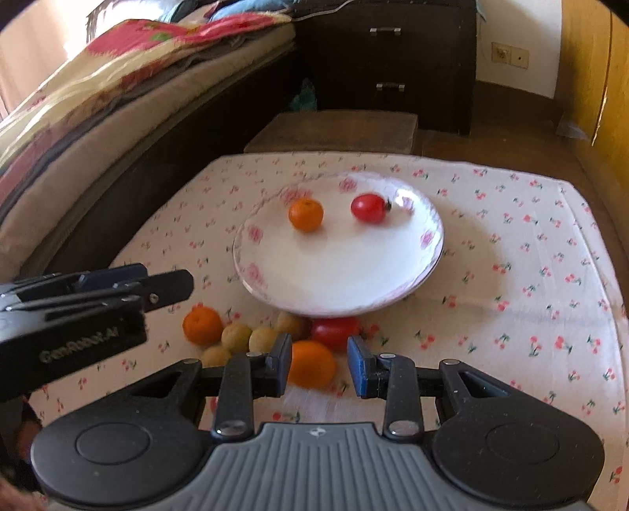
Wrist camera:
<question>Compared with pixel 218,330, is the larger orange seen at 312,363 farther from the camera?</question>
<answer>No.</answer>
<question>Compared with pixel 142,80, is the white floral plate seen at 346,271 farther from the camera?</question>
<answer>No.</answer>
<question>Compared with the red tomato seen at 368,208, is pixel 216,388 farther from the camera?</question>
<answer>No.</answer>
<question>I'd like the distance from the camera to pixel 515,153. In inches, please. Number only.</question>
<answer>30.0</answer>
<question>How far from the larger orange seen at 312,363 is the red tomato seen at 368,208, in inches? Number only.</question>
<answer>6.2</answer>
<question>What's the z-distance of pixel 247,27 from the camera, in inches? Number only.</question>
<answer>20.0</answer>
